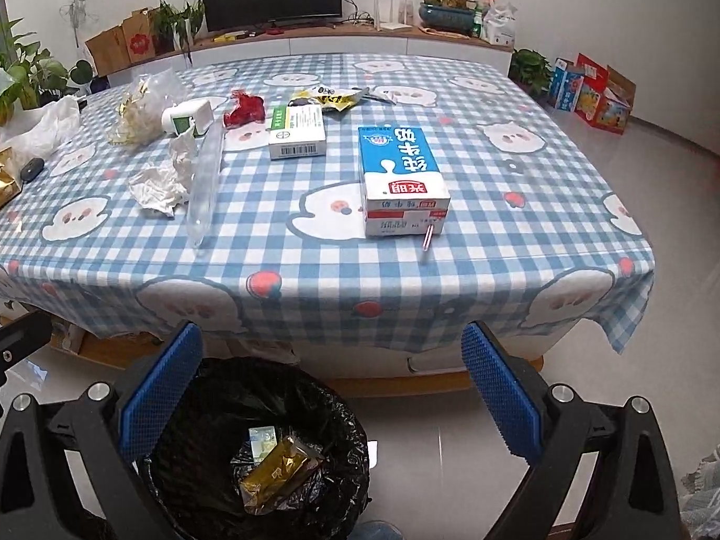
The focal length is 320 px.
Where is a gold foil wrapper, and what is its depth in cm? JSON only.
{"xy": [288, 467], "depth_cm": 41.9}
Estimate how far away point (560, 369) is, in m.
0.57
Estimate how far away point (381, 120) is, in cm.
39.9
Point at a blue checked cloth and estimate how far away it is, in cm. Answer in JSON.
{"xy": [537, 247], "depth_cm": 24.5}
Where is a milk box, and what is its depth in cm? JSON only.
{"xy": [404, 188], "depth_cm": 23.8}
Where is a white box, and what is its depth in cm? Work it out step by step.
Position in the image: (296, 129)
Endpoints: (269, 133), (324, 128)
Apparent size = sqrt((324 - 269)^2 + (133 - 128)^2) = 55 px
Real size: about 6.1 cm
Distance = focal length * real size / apparent size = 320 * 6.1 / 55 = 35.5 cm
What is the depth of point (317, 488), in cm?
41.4
